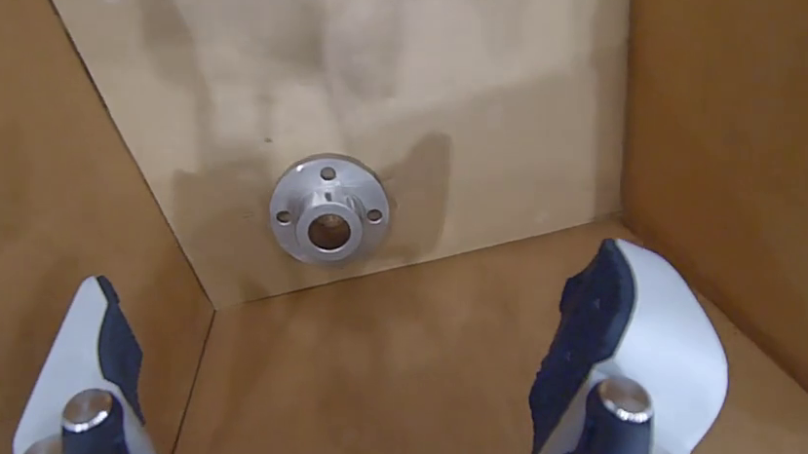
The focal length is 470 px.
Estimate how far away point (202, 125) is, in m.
0.197
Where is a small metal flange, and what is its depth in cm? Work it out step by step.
Pixel: (329, 208)
Edges: (268, 209), (391, 209)
Apparent size = 391 - 268 = 123 px
Physical size: about 5.6 cm
Depth = focal length * physical size / apparent size = 470 * 5.6 / 123 = 21.4 cm
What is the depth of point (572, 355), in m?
0.090
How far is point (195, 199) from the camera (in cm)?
21.5
